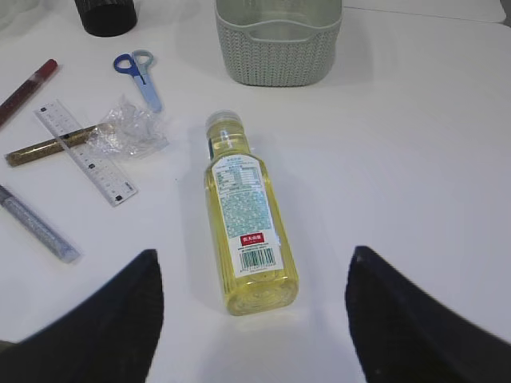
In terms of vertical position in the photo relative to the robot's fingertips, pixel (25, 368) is further down.
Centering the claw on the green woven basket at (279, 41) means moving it 3.7 cm right and 2.9 cm up.
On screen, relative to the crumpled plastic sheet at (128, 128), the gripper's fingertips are lower.
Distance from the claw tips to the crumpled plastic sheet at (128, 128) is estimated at 36.8 cm.
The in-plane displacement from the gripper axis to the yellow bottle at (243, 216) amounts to 0.5 cm left and 8.6 cm down.
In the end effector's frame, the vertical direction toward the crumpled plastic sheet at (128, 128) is down.
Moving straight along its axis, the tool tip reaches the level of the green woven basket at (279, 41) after 36.6 cm.
